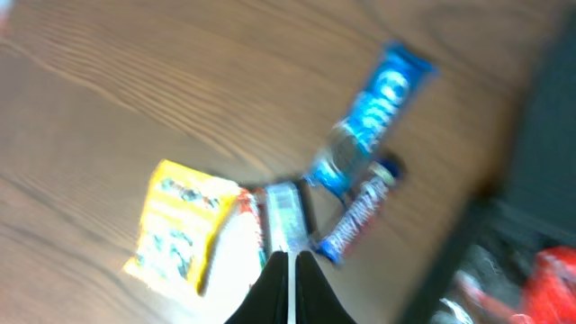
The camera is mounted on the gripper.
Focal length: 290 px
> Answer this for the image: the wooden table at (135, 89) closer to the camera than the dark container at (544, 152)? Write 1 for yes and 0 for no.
0
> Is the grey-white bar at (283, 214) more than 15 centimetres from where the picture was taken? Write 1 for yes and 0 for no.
1
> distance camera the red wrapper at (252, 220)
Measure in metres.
0.366 metres
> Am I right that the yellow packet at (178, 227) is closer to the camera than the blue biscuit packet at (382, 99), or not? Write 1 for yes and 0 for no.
0
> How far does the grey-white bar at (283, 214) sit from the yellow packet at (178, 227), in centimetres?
14.1 centimetres
